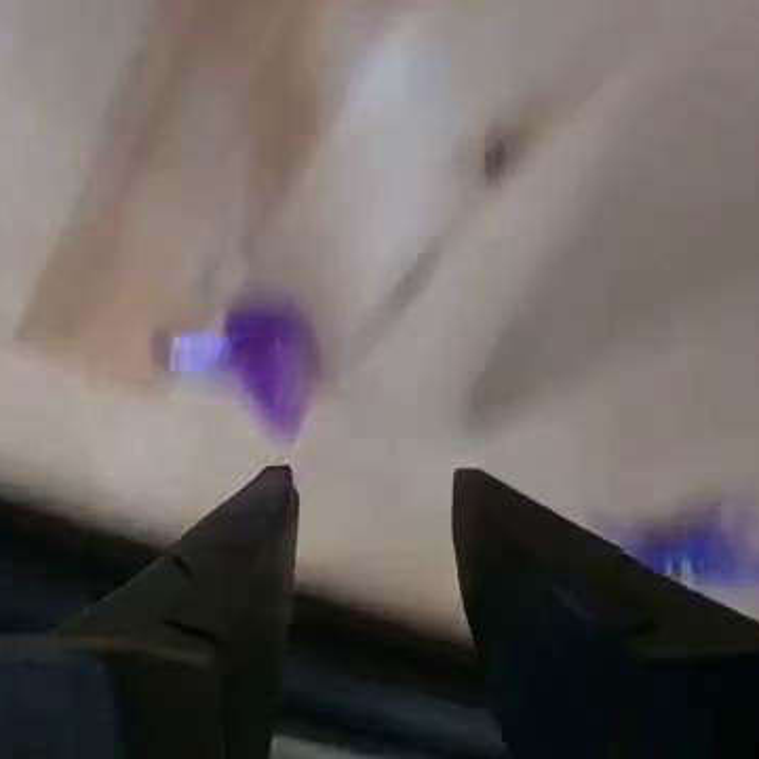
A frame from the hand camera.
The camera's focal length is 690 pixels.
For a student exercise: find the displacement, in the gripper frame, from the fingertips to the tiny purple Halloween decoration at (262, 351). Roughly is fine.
18 millimeters left; 27 millimeters up; 5 millimeters back
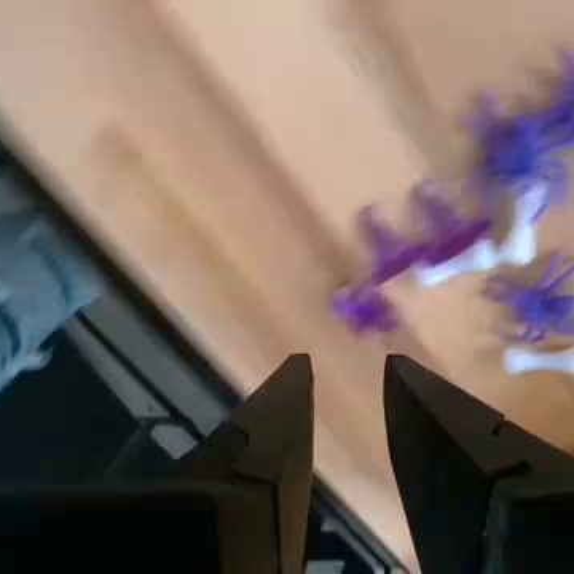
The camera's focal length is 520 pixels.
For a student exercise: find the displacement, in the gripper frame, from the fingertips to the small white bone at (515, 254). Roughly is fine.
49 millimeters right; 13 millimeters up; 42 millimeters forward
